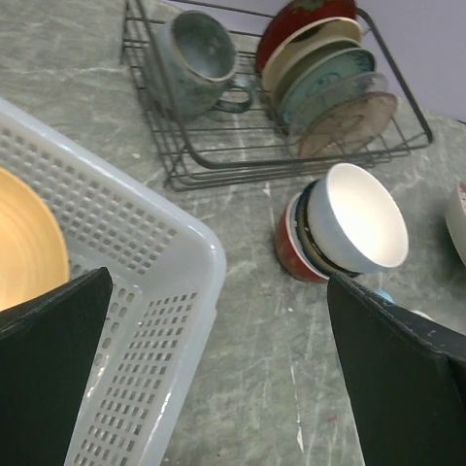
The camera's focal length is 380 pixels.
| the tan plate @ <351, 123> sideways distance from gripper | Right: 0.160 meters. |
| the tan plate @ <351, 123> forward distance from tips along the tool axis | 0.358 meters. |
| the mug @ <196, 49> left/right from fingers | Left: 0.039 meters. |
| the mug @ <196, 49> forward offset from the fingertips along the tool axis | 0.346 meters. |
